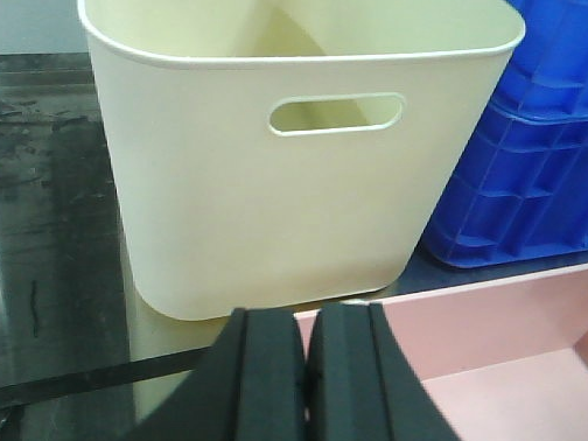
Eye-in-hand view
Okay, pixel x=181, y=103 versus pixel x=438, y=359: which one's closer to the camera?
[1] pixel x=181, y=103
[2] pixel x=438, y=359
1
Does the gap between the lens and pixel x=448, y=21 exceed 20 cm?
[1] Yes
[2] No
1
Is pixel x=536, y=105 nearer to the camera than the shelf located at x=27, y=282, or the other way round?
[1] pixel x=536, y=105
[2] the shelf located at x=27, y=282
1
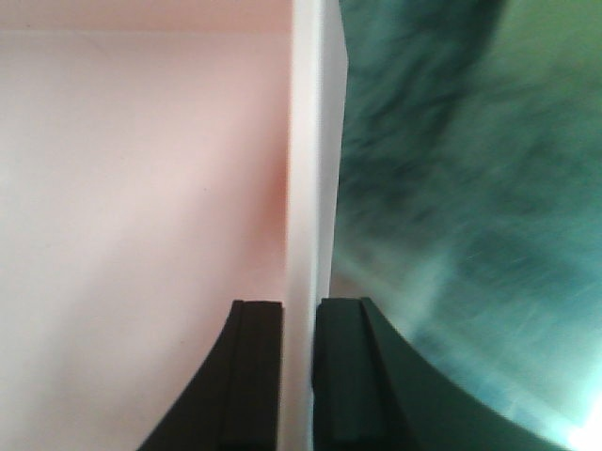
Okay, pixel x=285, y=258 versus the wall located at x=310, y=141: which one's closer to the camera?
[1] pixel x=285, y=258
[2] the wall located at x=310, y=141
2
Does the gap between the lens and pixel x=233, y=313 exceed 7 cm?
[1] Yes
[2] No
1
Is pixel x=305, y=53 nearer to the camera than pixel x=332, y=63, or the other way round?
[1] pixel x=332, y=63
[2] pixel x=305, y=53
2
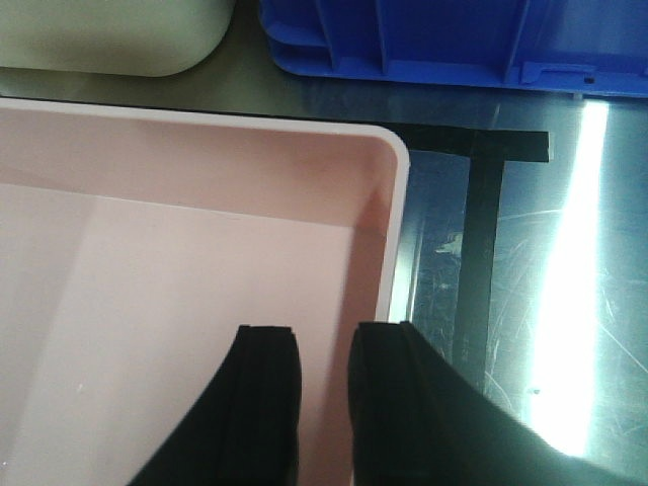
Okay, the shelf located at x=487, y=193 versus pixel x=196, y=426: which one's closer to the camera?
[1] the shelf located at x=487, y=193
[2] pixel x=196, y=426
2
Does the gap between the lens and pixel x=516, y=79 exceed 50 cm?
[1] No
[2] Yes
1
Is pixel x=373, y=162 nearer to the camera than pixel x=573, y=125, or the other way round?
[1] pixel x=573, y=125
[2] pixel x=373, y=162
2
